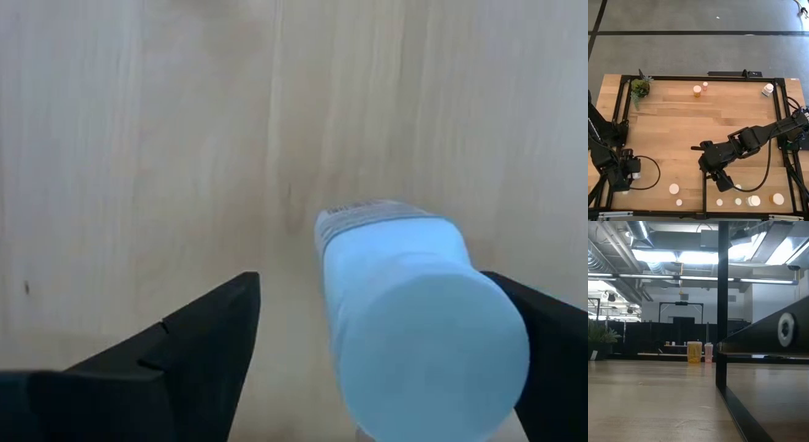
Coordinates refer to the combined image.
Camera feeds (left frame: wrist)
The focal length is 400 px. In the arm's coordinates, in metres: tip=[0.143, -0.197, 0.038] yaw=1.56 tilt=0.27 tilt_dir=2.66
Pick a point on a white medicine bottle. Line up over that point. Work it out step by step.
White medicine bottle: pixel (405, 295)
Going straight down, the gripper lands at: (365, 294)
Error right in the image: about -0.002 m
Error up in the image: about 0.011 m
Image right, in the arm's axes = (cos(yaw), sin(yaw)) = (cos(1.56), sin(1.56)) = (0.011, 1.000)
Image up, in the arm's axes = (-sin(yaw), cos(yaw)) = (-1.000, 0.011)
Move = error right * image right + error up * image up = -0.002 * (0.011, 1.000) + 0.011 * (-1.000, 0.011) = (-0.011, -0.002) m
Target = tip + move = (0.143, -0.197) + (-0.011, -0.002) = (0.132, -0.199) m
Length of the move = sqrt((-0.011)^2 + (-0.002)^2) = 0.011 m
Lined up to begin with (within 0.02 m)? 0.011 < 0.02, so yes
